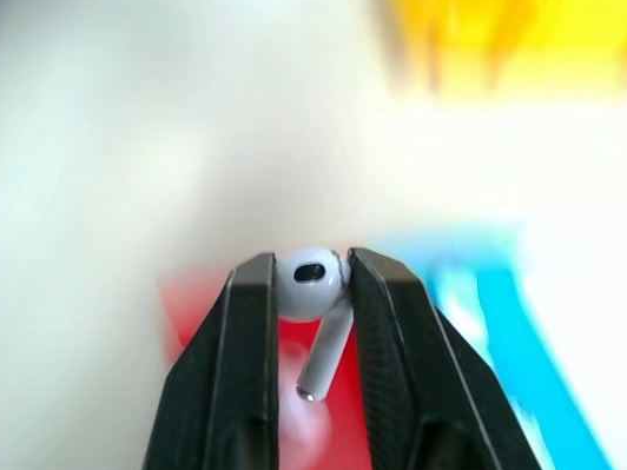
Q: ok so the point at (x=327, y=253) and the point at (x=199, y=399), which one is further away from the camera in this shot
A: The point at (x=327, y=253)
Q: the camera and the point at (x=508, y=337) more than 4 inches apart?
A: Yes
Q: Need the farther of the point at (x=310, y=266) and the point at (x=270, y=296) from the camera.
A: The point at (x=310, y=266)
Q: Depth estimate for the point at (x=345, y=322), please. Answer in inches.
A: ~4.1 inches
Q: In this photo, does the point at (x=563, y=428) lie less than 20 inches from the point the shot was taken from?
A: Yes
